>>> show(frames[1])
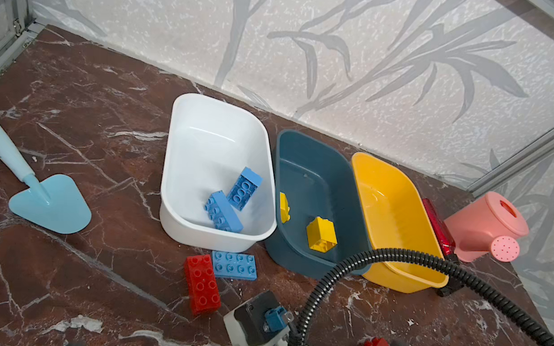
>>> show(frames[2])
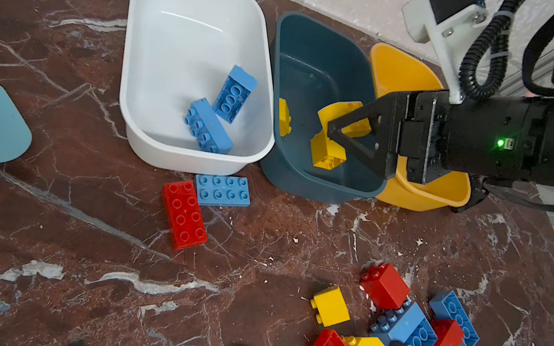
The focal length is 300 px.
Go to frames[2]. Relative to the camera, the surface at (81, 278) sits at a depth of 244 mm.
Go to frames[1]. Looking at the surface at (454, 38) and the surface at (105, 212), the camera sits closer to the surface at (105, 212).
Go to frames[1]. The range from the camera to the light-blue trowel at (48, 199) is 331 mm.
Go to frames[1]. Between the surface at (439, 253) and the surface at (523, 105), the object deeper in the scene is the surface at (523, 105).
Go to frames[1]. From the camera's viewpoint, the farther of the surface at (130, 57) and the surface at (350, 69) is the surface at (350, 69).
